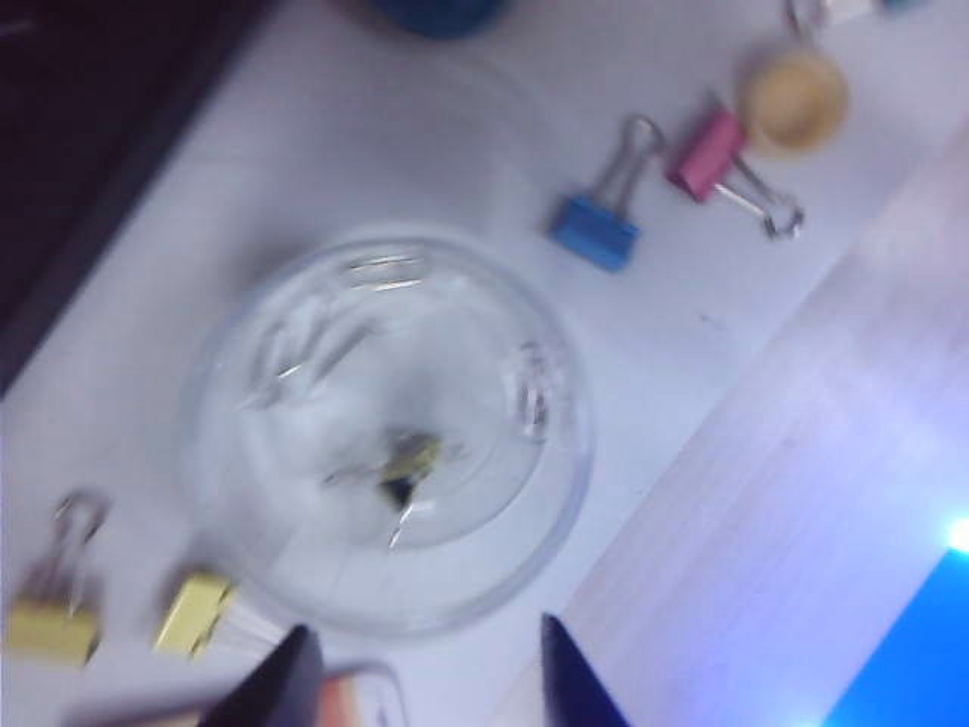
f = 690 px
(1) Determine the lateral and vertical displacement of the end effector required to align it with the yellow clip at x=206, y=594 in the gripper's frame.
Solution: Left: 3.3 inches, then down: 3.6 inches
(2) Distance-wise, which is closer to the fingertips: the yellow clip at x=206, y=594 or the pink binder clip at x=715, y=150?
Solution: The yellow clip
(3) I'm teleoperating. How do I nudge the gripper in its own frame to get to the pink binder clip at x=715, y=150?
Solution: Right: 3.1 inches, then up: 1.3 inches, then forward: 6.5 inches
